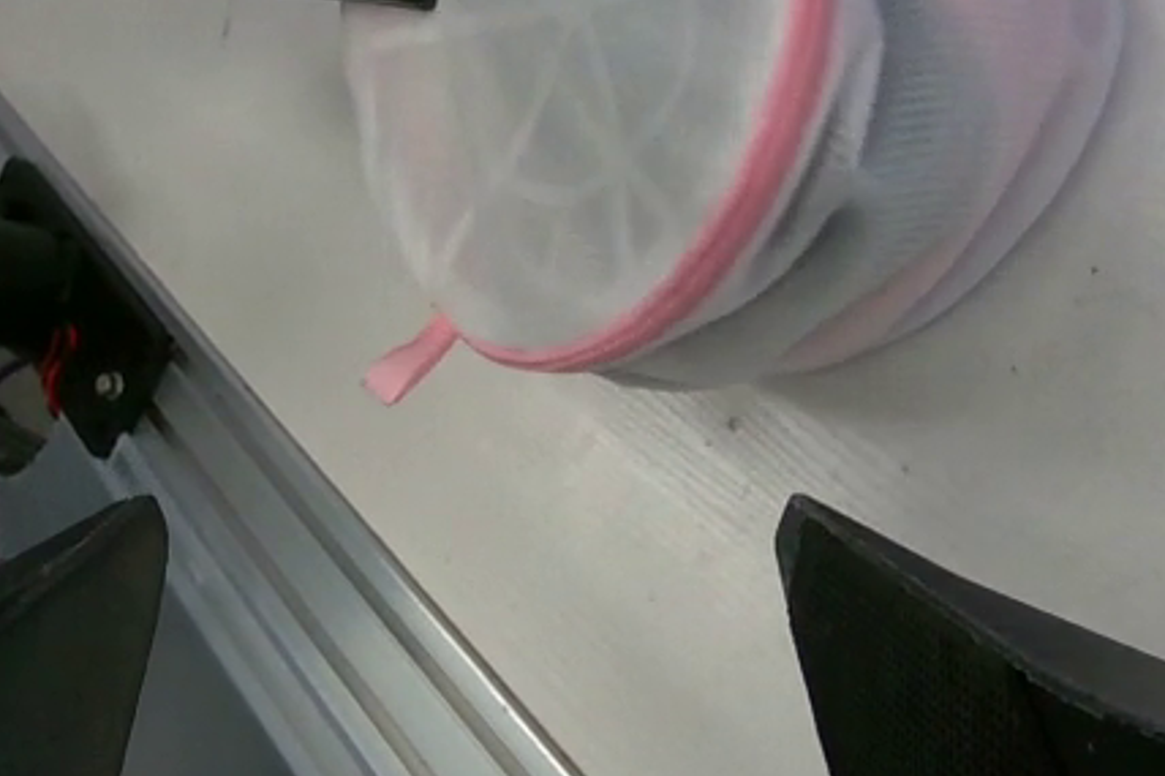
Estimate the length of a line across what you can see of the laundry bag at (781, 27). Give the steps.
Physical span ≈ 19.3 cm
Edges: (346, 46), (1123, 13)
Span in pixels = sqrt((1123 - 346)^2 + (46 - 13)^2) = 778 px
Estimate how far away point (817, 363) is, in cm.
26.7
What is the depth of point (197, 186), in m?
0.499
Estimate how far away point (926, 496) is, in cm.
27.3
